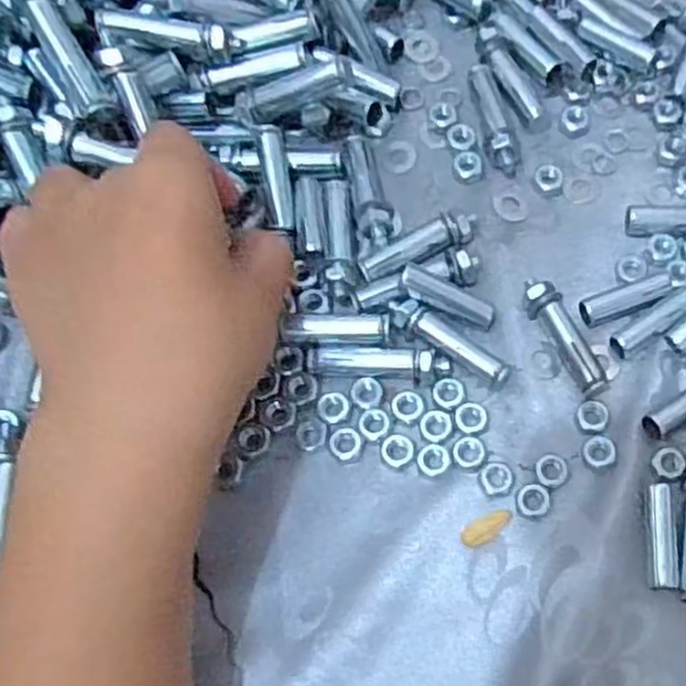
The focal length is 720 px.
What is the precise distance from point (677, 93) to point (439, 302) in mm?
154

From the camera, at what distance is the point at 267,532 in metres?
0.275

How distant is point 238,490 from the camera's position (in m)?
0.283

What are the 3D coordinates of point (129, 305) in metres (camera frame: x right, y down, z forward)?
(-0.058, -0.008, 0.228)

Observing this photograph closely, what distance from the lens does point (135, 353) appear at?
0.723 ft

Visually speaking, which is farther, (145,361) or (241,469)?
(241,469)

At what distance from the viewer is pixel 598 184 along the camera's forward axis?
325mm

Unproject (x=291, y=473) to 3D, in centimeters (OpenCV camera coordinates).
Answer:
(-1.9, 5.2, 28.4)

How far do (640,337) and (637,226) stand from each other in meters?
0.055

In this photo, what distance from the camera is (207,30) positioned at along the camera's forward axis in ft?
1.080

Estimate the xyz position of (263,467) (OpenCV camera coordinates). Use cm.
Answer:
(-2.9, 4.9, 28.5)

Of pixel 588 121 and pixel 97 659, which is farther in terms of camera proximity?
pixel 588 121

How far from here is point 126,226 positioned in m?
0.246

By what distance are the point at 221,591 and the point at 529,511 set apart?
0.387ft

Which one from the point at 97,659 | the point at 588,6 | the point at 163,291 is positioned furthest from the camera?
the point at 588,6

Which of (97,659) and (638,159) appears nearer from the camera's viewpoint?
(97,659)

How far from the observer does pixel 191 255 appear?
9.36 inches

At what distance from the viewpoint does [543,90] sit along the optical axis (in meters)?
0.349

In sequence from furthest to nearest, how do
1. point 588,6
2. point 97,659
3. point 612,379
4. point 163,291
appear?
point 588,6
point 612,379
point 163,291
point 97,659

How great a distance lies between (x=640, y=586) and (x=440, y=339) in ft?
0.408

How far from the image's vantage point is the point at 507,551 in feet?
0.842

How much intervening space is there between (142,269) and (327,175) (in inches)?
4.83

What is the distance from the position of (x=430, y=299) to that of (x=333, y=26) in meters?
0.137
